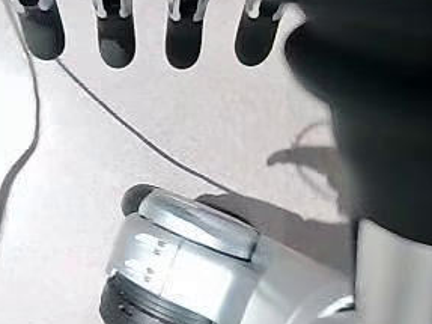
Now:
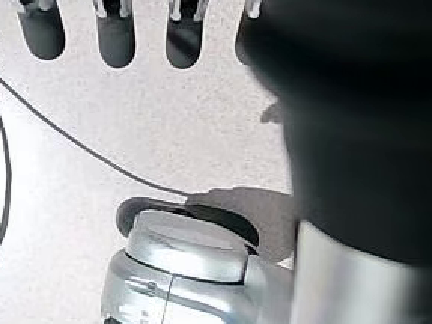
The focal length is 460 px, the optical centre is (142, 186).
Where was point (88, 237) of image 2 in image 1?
[92, 213]
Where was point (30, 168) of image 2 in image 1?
[48, 138]
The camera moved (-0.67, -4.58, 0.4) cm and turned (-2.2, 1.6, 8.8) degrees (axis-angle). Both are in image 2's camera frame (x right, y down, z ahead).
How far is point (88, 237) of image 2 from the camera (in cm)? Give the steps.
Match in image 1: (92, 213)
Lens distortion: small
Corrected for the turn = (92, 213) rotated by (2.2, -1.6, -8.8) degrees = (82, 204)
Shift in y = 204 − 237 = -33 px
Pixels from centre = 204 − 186 = 18 px
Depth = (focal length × move down − pixels from centre × move ahead) / shift = (460 × (-4.58) − 18 × 0.4) / (-33) = (-2106.8 − 7.2) / (-33) = -2114 / (-33) = 64.1 cm
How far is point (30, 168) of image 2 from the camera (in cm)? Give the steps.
Match in image 1: (48, 138)
Lens distortion: small
Corrected for the turn = (48, 138) rotated by (2.2, -1.6, -8.8) degrees = (26, 136)
Shift in y = 136 − 168 = -32 px
Pixels from centre = 136 − 186 = -50 px
Depth = (focal length × move down − pixels from centre × move ahead) / shift = (460 × (-4.58) − (-50) × 0.4) / (-32) = (-2106.8 − (-20)) / (-32) = -2086.8 / (-32) = 65.2 cm
